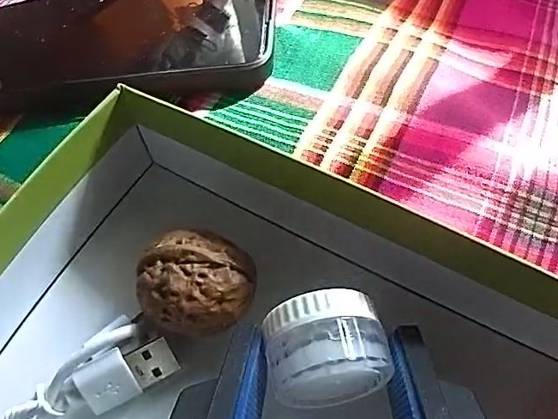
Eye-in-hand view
1. In top-left-origin pixel coordinates, is the y of the dark phone minus the y of the walnut negative or positive?
Negative.
2. Would a block dropped immediately to the image-left of the walnut crowd the space between the walnut and the ribbed white lid?
No.
3. If the column index for the walnut were accidentally copied from the ribbed white lid, would it be too small or too large, with columns numbered left to right?
Too large.
4. If this photo were mirrored side-to-side, on which side of centre would the dark phone be: right or left?
Right.
5. Would the dark phone need a longer hook than the walnut to pull it in to the camera?
Yes.
